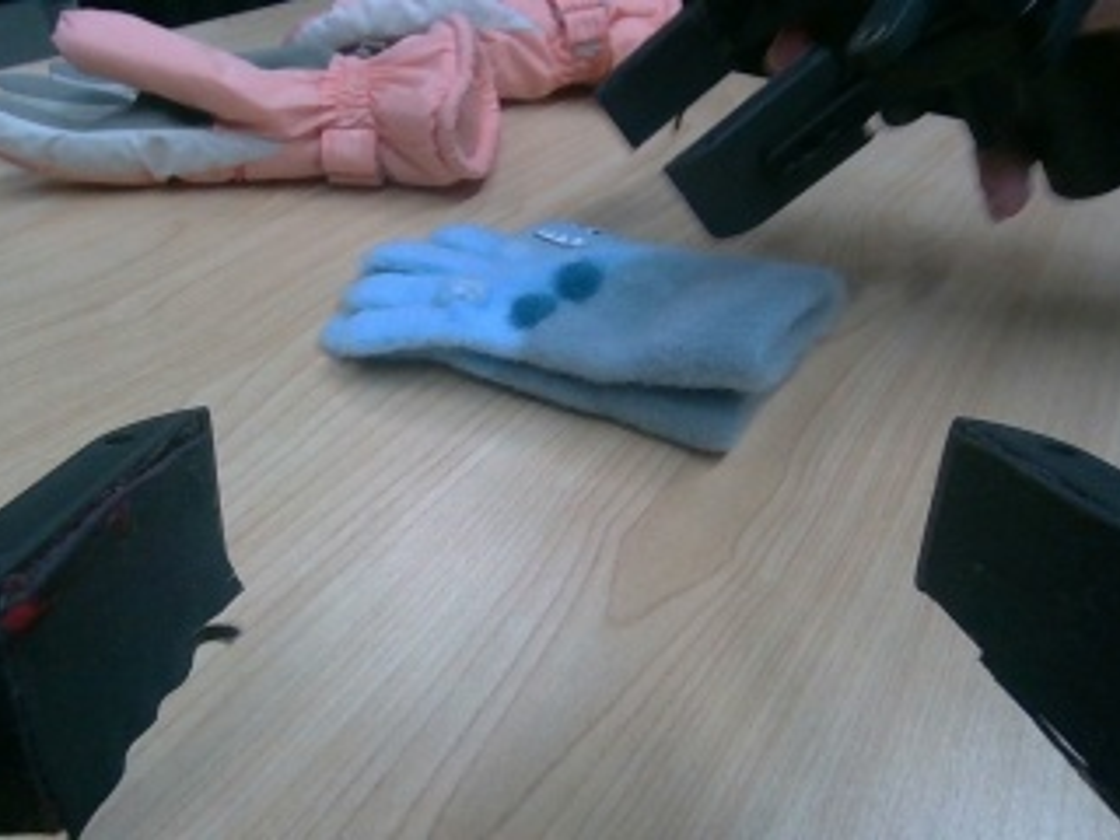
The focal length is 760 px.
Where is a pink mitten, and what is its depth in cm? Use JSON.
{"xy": [554, 43], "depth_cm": 37.4}
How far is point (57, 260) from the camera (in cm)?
26.8
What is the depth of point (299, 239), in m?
0.28
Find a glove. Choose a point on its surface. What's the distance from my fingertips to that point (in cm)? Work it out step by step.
Where the fingertips would meet: pixel (565, 471), depth ≈ 11.4 cm
Glove: pixel (652, 337), depth ≈ 19.3 cm
Ahead = object depth - fingertip depth = 19.3 - 11.4 = 7.9 cm
Right of the fingertips ≈ 2.9 cm
Down from the fingertips ≈ -2.9 cm
Total distance = sqrt(ahead^2 + right^2 + down^2) = sqrt(7.9^2 + 2.9^2 + (-2.9)^2) = 8.9 cm
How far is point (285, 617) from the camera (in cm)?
15.7
